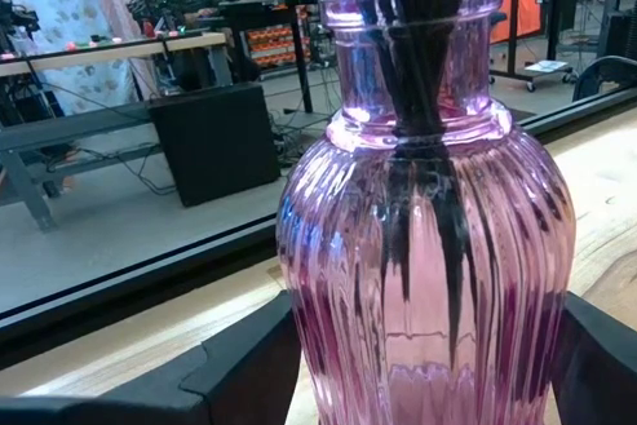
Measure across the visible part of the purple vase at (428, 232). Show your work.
True span ≈ 6.1 cm
Edges: (278, 232), (574, 232)
Apparent span = 574 - 278 = 296 px
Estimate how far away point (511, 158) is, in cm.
7.8
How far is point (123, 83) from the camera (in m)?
3.339
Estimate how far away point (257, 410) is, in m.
0.075
